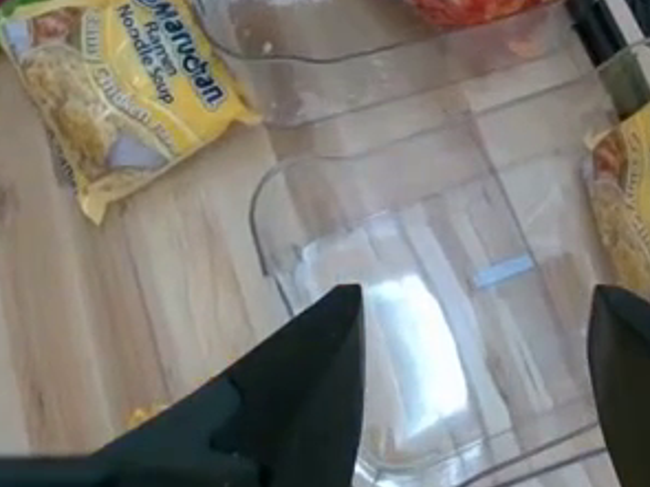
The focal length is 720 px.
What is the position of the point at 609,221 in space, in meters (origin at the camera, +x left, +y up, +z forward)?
(-0.172, 0.013, 0.413)

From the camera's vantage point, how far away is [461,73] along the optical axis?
475 mm

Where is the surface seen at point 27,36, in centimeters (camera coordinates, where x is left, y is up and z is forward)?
(17.7, 12.5, 44.2)

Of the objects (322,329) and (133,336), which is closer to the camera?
(322,329)

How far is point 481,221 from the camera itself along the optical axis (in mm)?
446

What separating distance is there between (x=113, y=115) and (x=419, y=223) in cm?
19.4

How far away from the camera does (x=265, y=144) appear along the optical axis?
0.46 metres

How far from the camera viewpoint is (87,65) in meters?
0.43

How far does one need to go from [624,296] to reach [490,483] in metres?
0.34

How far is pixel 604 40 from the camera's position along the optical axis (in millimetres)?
469

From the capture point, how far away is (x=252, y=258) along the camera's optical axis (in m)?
0.44

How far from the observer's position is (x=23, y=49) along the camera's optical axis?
17.35 inches

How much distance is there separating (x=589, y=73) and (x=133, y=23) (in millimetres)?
302

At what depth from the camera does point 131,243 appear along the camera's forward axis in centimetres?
44.7

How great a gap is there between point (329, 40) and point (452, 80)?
0.09 meters

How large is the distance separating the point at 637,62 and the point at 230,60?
270 mm

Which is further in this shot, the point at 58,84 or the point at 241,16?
the point at 241,16

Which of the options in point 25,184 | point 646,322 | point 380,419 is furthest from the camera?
point 25,184

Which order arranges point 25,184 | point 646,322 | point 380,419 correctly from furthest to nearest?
point 25,184
point 380,419
point 646,322

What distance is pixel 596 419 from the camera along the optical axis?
41.0 cm

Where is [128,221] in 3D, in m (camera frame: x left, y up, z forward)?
(0.118, 0.014, 0.451)

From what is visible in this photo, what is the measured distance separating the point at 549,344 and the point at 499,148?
13.1 cm

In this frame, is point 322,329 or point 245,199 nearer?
point 322,329
